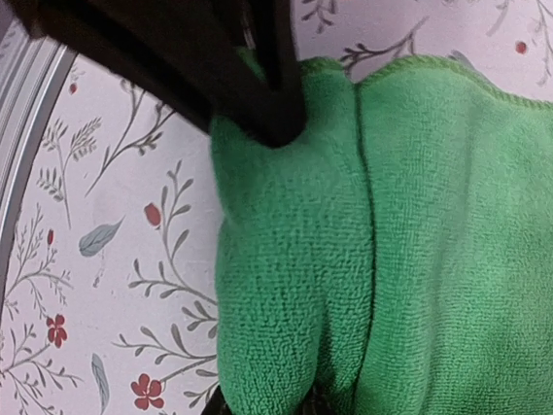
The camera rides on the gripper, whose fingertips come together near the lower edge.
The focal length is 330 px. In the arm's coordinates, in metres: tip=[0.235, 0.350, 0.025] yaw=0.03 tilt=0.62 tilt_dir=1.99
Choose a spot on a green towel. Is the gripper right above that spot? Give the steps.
Green towel: at (395, 252)
Going straight down, the gripper lands at: (268, 395)
Error right in the image ≈ 0.037 m
Error up in the image ≈ 0.043 m
Image right, in the arm's axes = (cos(yaw), sin(yaw)) = (cos(0.03), sin(0.03)) = (1.000, 0.030)
Image up, in the arm's axes = (-sin(yaw), cos(yaw)) = (-0.030, 1.000)
Move = error right × image right + error up × image up = 0.037 × (1.000, 0.030) + 0.043 × (-0.030, 1.000) = (0.036, 0.044) m
Target = tip + move = (0.235, 0.350) + (0.036, 0.044) = (0.271, 0.394) m
Distance to move = √(0.036² + 0.044²) = 0.057 m
Lined up (within 0.02 m)? 0.057 ≥ 0.02, so no
